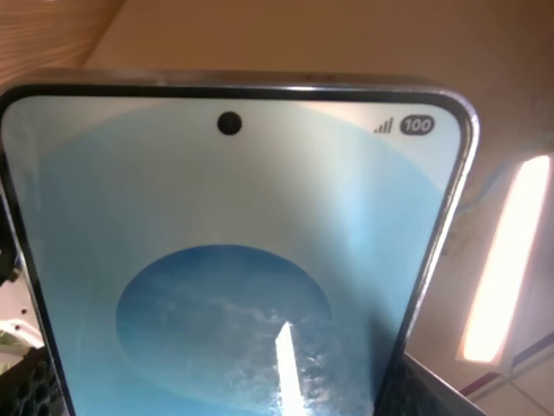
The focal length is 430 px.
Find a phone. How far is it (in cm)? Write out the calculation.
Location: (231, 198)
Opposite edges: (24, 262), (434, 262)
Apparent size = 434 − 24 = 410 px
True size ≈ 6.8 cm
Depth = focal length × true size / apparent size = 430 × 6.8 / 410 = 7.1 cm
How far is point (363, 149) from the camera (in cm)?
6.1
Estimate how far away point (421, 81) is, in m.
0.06
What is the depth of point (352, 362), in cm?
8.2
